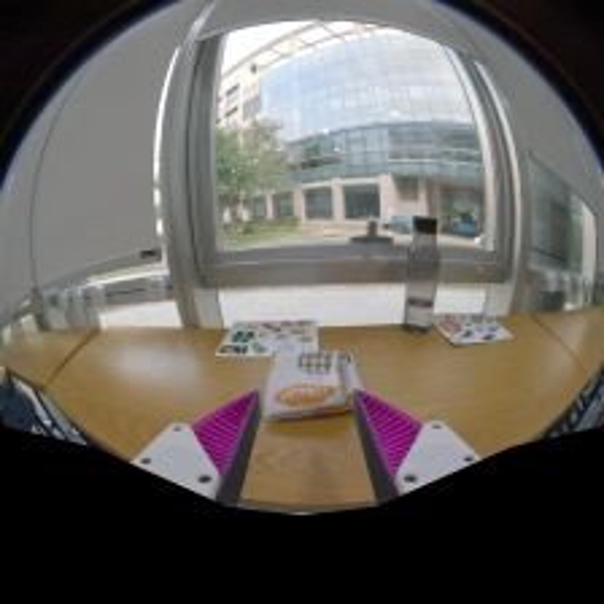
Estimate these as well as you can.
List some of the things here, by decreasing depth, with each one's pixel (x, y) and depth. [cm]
1. white sticker sheet: [246, 338]; 51.7 cm
2. white sticker sheet: [457, 327]; 47.8 cm
3. clear water bottle: [424, 254]; 42.0 cm
4. white snack bag: [297, 384]; 31.2 cm

